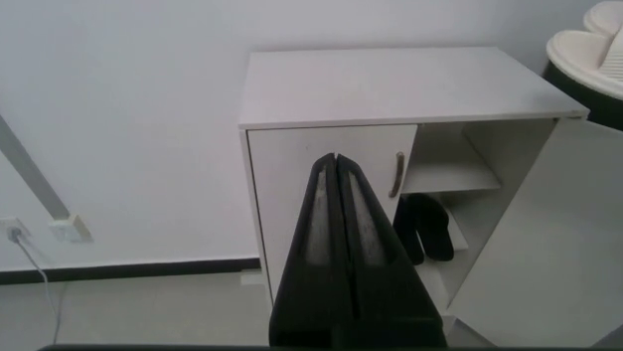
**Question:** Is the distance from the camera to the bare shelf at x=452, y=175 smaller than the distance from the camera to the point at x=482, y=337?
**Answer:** Yes.

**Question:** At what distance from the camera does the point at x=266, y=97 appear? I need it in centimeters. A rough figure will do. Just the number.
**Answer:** 48

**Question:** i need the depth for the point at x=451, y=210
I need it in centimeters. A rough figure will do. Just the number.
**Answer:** 87

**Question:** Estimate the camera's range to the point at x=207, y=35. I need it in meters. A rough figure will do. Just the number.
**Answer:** 0.62

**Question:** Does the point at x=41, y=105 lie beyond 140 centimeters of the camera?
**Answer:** No.

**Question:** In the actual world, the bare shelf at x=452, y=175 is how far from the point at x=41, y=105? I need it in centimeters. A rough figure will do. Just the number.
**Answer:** 87

